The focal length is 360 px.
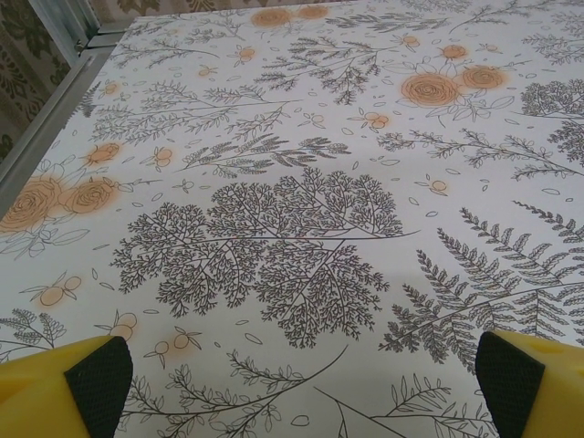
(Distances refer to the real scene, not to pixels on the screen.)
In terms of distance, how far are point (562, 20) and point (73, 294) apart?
41.1 centimetres

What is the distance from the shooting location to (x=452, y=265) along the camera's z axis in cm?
17.3

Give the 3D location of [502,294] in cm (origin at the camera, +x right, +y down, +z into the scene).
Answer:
(9.5, 3.4, 16.2)

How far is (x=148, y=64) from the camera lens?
12.38 inches

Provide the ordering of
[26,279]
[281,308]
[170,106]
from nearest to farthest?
[281,308] → [26,279] → [170,106]

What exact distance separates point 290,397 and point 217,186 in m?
0.127

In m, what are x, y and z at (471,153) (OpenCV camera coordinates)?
(0.107, -0.040, 0.215)

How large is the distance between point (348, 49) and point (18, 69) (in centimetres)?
31.9

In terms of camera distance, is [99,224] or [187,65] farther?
[187,65]

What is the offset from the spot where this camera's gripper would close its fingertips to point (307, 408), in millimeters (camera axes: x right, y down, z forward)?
(3, 41, 47)

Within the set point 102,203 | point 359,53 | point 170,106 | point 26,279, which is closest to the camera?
point 26,279

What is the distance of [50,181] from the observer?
23.5cm

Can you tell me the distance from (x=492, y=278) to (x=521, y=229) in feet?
0.117

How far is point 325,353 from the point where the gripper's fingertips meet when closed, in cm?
6.5

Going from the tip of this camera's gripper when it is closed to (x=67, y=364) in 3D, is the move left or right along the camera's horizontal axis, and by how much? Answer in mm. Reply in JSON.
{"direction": "left", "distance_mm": 50}

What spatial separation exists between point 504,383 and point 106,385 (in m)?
0.094

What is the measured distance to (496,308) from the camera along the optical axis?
0.518 ft

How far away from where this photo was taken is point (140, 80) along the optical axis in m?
0.299

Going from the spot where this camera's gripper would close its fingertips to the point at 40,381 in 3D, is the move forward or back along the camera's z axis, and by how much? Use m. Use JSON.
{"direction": "back", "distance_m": 0.026}

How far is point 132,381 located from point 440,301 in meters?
0.141

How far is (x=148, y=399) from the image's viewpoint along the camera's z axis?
0.148 m

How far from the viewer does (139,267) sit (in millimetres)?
188

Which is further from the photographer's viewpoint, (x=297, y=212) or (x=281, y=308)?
(x=297, y=212)

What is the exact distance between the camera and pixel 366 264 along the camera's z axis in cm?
17.7

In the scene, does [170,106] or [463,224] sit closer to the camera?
[463,224]

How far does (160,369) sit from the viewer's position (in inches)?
6.11

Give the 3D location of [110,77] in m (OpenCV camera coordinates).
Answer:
(-0.161, -0.124, 0.307)
